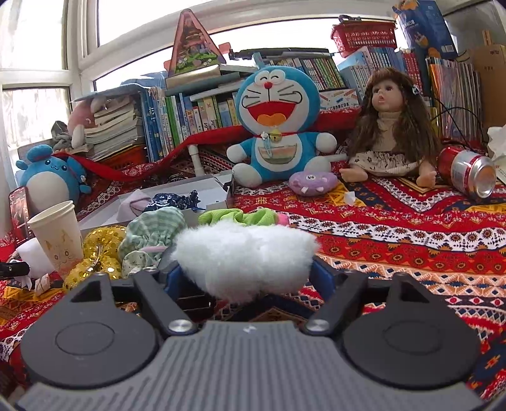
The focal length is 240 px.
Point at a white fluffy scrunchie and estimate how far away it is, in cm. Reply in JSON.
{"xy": [245, 258], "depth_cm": 11.2}
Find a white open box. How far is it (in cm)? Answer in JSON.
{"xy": [209, 193], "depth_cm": 49.7}
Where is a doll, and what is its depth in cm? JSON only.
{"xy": [392, 126], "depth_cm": 37.0}
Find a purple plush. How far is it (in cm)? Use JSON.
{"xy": [313, 183], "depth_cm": 35.5}
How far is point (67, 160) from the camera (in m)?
0.54
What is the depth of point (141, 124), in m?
0.59
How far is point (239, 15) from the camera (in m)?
0.64
